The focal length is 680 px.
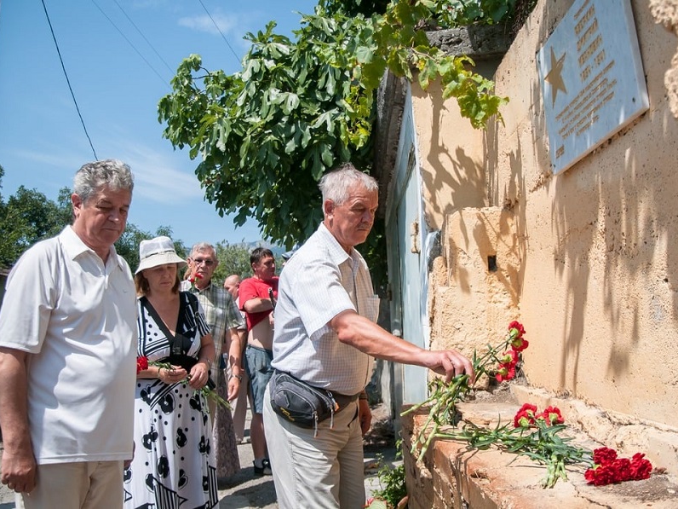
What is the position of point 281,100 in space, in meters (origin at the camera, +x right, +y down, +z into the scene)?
(-0.52, -1.39, 6.16)

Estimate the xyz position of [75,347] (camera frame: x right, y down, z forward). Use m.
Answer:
(-0.94, 0.33, 2.45)

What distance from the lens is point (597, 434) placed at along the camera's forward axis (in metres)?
2.51

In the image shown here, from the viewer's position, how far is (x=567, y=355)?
295 centimetres

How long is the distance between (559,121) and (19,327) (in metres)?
2.25

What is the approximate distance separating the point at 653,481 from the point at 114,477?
1880 millimetres

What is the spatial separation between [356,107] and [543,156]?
6.74 feet

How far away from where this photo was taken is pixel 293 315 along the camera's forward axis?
2.77 metres

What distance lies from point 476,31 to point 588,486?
9.65ft

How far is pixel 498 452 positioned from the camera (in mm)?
2444

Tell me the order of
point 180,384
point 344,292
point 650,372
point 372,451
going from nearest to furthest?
point 650,372 < point 344,292 < point 180,384 < point 372,451

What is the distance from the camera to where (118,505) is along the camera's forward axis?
2.65 meters

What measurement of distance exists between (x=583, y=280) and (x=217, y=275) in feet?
92.7

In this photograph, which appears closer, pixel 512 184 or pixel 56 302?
pixel 56 302

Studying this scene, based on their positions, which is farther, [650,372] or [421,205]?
[421,205]

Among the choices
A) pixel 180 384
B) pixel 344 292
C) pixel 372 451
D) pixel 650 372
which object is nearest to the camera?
pixel 650 372

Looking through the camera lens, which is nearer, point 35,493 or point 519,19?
point 35,493

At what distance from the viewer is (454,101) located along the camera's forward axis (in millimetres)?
4057

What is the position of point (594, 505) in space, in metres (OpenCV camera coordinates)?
(0.66, 0.64, 1.73)

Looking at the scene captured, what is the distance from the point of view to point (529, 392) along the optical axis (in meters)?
3.34

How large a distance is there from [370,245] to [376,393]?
270 centimetres

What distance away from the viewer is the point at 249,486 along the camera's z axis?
5.63 meters

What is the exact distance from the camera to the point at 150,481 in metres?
3.42
